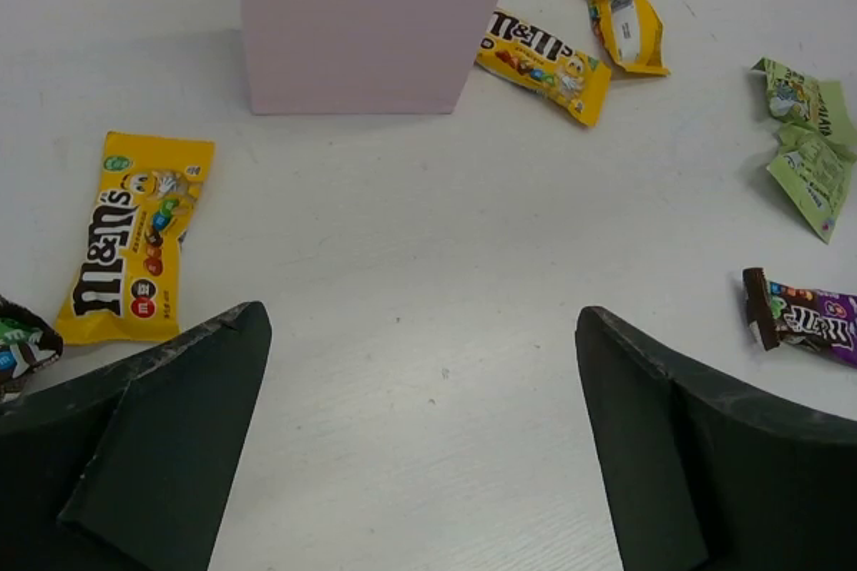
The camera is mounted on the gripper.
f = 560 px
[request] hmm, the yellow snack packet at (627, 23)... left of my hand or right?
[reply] right
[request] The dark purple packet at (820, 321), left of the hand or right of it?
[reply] right
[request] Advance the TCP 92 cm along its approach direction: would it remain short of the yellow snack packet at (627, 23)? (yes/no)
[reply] no
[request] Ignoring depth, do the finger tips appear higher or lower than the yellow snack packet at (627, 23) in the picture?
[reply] lower
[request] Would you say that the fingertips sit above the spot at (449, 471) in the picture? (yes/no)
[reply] yes
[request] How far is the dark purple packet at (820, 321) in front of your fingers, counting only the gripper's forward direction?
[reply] 14.3 cm
